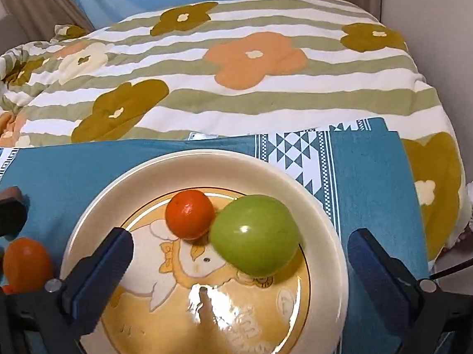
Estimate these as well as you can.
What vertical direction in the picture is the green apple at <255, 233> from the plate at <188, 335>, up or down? up
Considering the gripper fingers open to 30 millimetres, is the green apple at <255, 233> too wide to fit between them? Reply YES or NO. YES
